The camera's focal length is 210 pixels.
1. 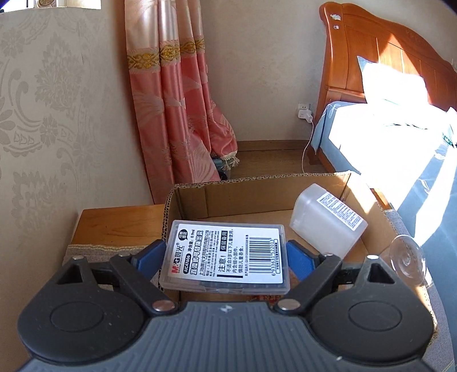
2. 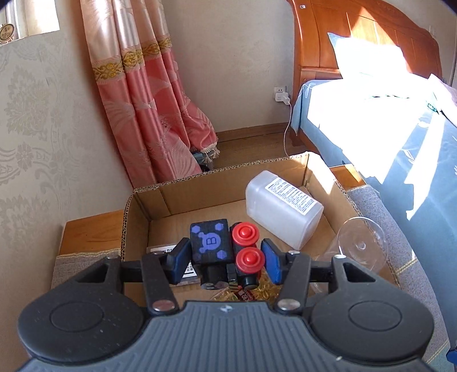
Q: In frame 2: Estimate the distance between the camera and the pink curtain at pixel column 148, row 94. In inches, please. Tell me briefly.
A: Roughly 24.3 inches.
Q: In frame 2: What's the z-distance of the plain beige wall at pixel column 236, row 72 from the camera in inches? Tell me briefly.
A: Roughly 43.5 inches from the viewpoint.
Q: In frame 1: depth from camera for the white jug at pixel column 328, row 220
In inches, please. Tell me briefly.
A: About 8.1 inches.
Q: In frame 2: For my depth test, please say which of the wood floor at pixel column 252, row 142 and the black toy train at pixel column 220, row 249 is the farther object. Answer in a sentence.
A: The wood floor is the more distant one.
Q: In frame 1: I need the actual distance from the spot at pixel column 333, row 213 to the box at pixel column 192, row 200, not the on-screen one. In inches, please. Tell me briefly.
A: 6.5 inches
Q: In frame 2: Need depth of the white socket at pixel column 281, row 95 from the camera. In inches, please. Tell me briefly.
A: Approximately 48.5 inches.
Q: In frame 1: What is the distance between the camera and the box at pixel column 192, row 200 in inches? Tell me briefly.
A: Roughly 10.2 inches from the viewpoint.
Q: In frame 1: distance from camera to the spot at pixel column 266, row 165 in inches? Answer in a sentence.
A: The camera is 50.5 inches from the spot at pixel column 266, row 165.
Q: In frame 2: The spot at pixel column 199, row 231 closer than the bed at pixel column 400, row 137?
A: Yes
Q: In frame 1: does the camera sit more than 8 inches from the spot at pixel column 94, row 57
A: Yes
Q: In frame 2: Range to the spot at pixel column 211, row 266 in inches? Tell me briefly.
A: Depth: 5.1 inches.
